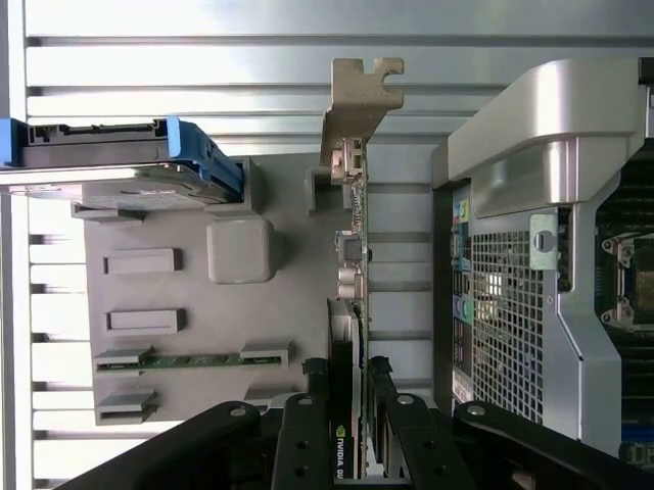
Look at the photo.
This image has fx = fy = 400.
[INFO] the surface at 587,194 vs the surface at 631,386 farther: The surface at 631,386.
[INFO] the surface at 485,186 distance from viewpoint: 25.1 centimeters.
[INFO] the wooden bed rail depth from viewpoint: Wooden bed rail not found.
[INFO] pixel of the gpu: 354,256
